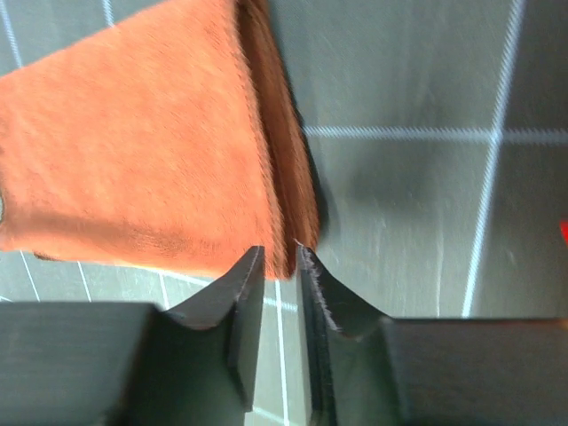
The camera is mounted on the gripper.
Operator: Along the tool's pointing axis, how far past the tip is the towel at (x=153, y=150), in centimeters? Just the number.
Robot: 8.7
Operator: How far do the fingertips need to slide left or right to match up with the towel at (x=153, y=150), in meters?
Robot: left: 0.081
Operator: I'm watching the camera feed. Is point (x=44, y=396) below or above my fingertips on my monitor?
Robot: below
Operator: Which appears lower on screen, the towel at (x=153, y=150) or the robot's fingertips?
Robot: the robot's fingertips
